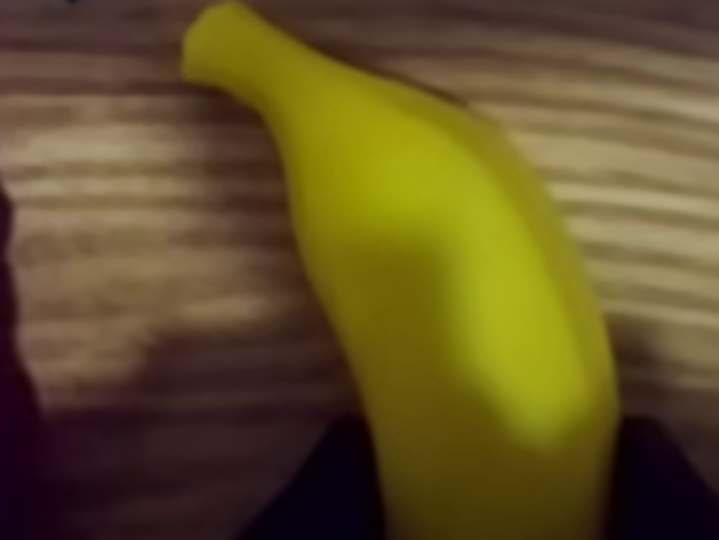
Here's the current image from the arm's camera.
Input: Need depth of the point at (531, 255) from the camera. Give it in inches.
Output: It's 4.6 in away.
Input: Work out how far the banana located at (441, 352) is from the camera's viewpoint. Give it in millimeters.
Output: Its depth is about 114 mm.
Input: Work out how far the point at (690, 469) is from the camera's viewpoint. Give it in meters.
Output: It's 0.108 m away.
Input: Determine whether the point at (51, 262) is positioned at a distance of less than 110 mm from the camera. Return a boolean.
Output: False
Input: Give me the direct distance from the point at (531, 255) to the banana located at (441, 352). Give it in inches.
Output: About 0.6 in apart.
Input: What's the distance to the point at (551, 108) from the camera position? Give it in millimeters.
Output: Its depth is about 132 mm.
